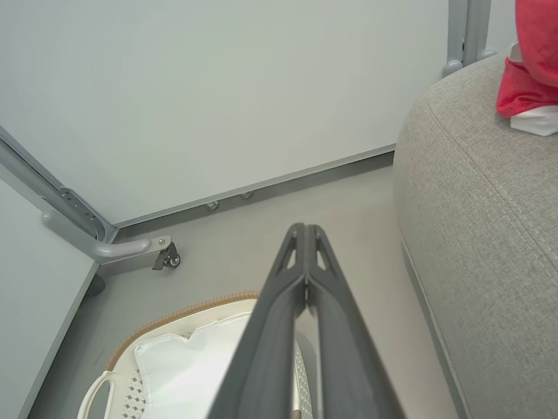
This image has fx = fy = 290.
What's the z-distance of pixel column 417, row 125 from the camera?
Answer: 12.6 in
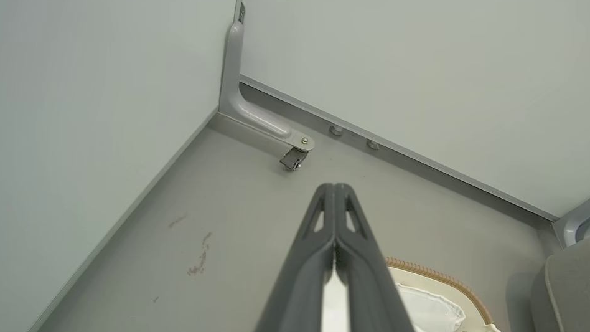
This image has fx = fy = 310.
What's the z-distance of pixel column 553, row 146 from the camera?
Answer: 24.0 in
